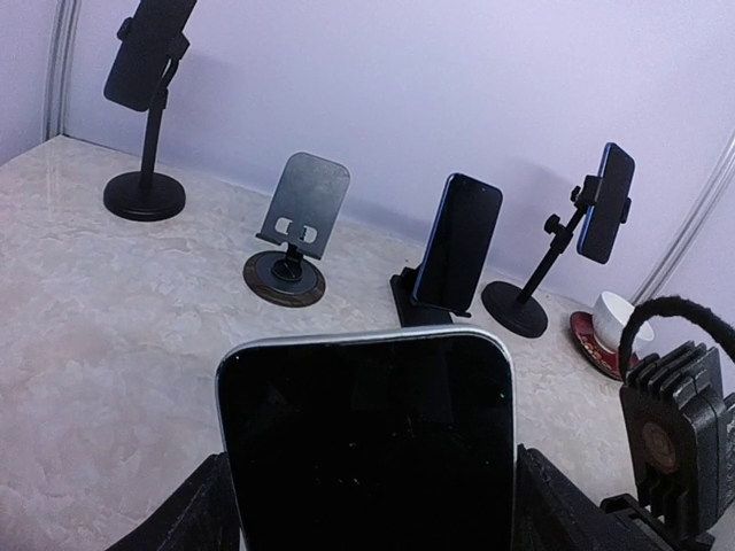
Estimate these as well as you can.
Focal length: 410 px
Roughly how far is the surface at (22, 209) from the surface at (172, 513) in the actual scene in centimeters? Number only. 49.5
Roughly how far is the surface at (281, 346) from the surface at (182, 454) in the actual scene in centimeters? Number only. 22.3
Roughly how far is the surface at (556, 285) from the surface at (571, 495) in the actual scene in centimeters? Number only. 73.5
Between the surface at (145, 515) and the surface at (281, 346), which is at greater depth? surface at (145, 515)
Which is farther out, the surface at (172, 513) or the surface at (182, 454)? surface at (182, 454)
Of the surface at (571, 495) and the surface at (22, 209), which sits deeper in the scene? surface at (22, 209)
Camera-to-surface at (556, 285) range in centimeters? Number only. 72.8
